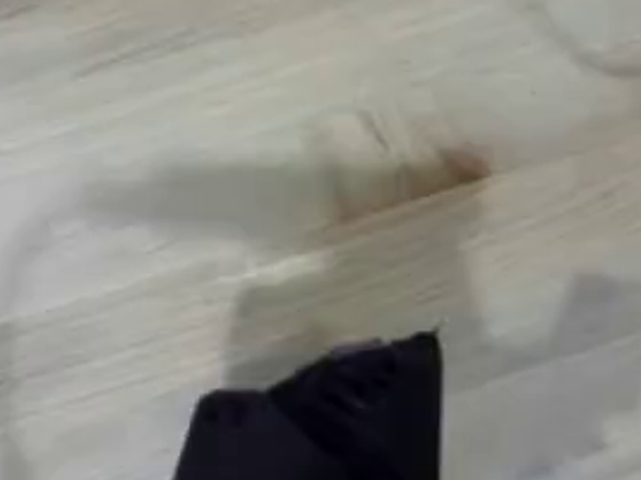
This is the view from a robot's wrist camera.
- the surface at column 193, row 171 depth (from camera): 39.7 cm
- the surface at column 267, row 258 distance to camera: 39.7 cm
- the surface at column 22, row 303 camera depth: 39.3 cm
- the surface at column 178, row 447 depth: 39.3 cm
- the surface at column 250, row 342 distance to camera: 39.6 cm
